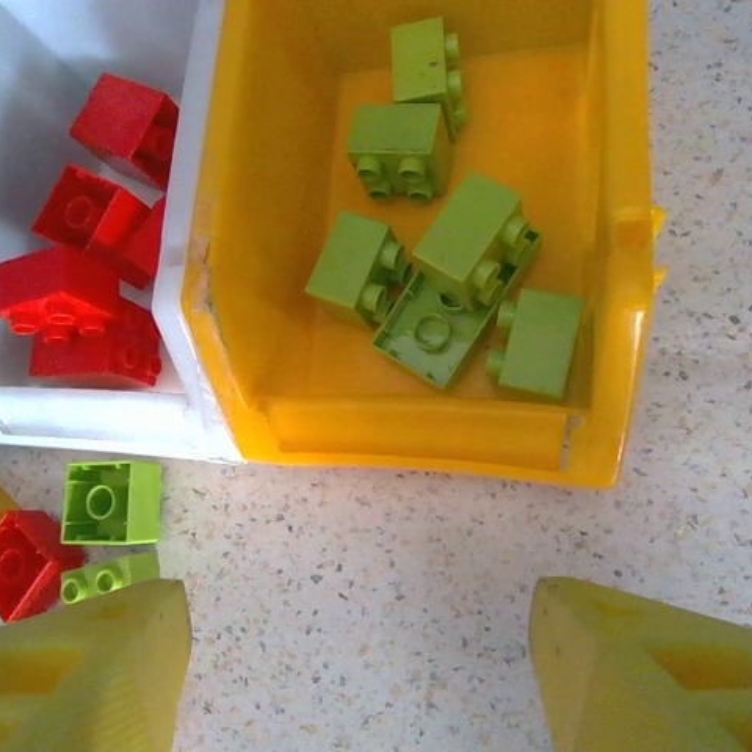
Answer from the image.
**If the white container at x=82, y=415 were pushed a little toward the right edge of the frame, would it get farther from the centre? Format: JSON**
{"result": "no"}

**I want a half-size crop that includes the part of the white container at x=82, y=415. Which half do I discard, left or right? Format: JSON**
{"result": "right"}

